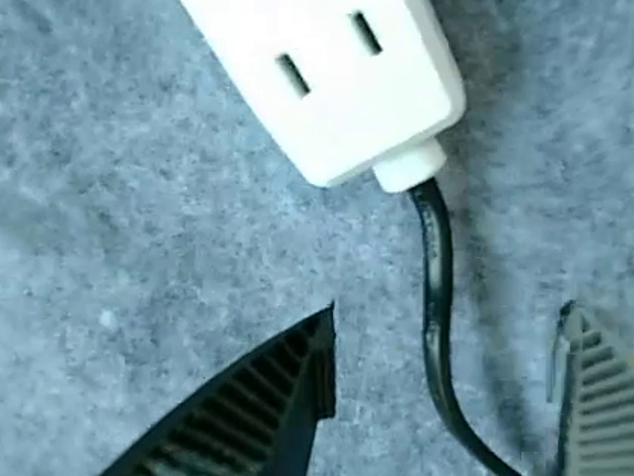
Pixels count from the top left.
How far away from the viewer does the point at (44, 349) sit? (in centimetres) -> 17.1
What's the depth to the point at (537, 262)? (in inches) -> 5.2
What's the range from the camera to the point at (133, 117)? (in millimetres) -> 142
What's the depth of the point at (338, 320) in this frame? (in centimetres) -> 14.8
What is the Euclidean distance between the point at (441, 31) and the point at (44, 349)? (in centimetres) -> 12.0
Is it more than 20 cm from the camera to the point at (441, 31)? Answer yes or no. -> no
